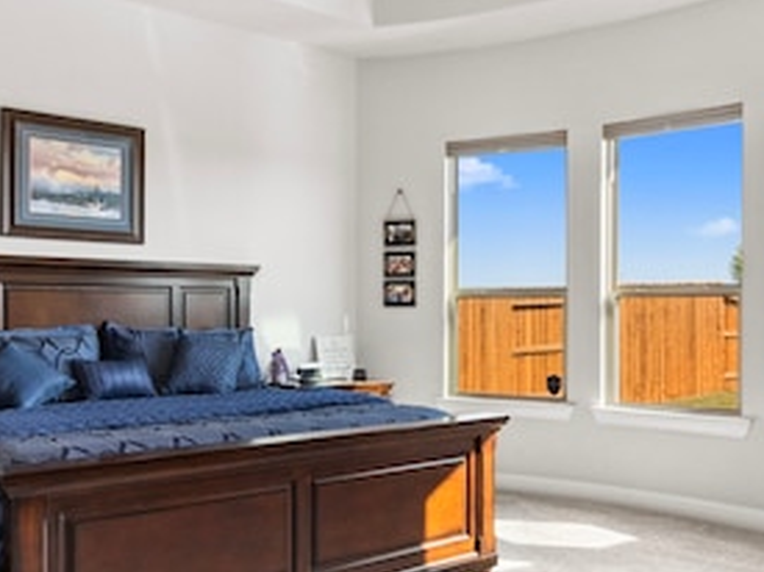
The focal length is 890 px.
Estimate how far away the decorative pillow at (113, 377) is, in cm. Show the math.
Opposite edges: (75, 380), (151, 378)
Actual span: about 35.3 cm
Span in the image = sqrt((151 - 75)^2 + (380 - 378)^2) = 76 px
Distance from the camera = focal length * actual span / span in the image = 890 * 35.3 / 76 = 413.4 cm
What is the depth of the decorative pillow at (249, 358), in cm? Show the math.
Opposite edges: (250, 327), (250, 389)
Actual span: about 32.9 cm
Span in the image = 389 - 327 = 62 px
Distance from the camera = focal length * actual span / span in the image = 890 * 32.9 / 62 = 472.3 cm
